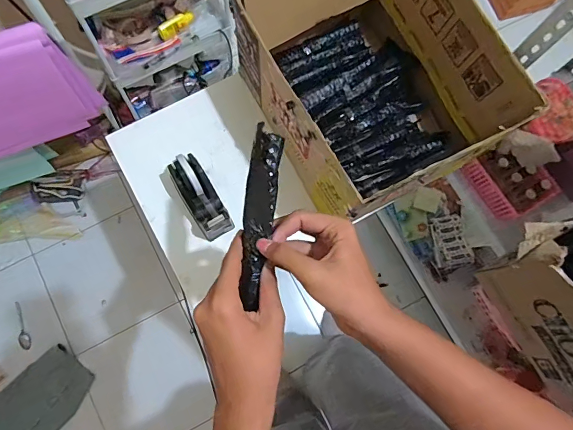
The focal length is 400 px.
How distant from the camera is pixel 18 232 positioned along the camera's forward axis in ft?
4.404

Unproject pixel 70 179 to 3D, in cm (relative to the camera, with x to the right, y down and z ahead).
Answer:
(-77.7, -12.7, 137.6)

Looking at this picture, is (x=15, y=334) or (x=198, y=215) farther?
(x=15, y=334)

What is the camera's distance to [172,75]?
1.192 m

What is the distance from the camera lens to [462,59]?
675 millimetres

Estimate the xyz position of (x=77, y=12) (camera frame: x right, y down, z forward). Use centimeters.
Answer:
(-41.5, -40.1, 76.0)

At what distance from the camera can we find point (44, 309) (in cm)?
132.7

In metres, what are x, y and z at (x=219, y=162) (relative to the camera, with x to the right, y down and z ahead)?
(-0.133, -0.102, 0.773)

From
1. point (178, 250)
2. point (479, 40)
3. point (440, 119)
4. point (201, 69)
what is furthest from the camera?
point (201, 69)

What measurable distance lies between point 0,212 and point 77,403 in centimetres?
70.4

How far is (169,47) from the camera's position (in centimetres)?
98.9

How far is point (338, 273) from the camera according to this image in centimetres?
36.3

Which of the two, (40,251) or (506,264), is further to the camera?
(40,251)

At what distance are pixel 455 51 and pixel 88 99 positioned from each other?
2.617 feet

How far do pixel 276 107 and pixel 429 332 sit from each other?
1.522 ft

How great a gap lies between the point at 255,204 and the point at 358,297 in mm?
130

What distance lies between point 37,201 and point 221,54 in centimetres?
82.5

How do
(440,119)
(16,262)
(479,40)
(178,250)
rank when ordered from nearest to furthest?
(479,40) → (178,250) → (440,119) → (16,262)

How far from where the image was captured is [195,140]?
2.581 feet

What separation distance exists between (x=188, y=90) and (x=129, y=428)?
3.747ft

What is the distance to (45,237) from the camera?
1370 millimetres

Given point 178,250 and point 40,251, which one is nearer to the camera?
point 178,250

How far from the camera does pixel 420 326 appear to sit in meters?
0.367
